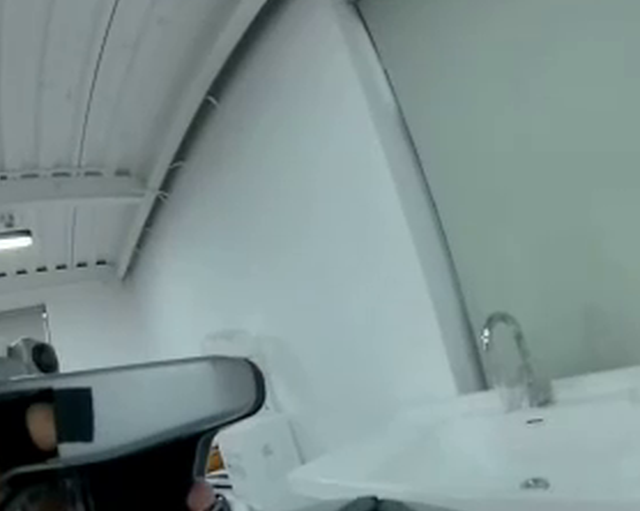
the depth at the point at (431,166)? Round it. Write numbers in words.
One hundred twenty centimetres
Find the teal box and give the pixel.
Teal box not visible
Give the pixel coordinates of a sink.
(611,438)
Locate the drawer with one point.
No drawer in this image
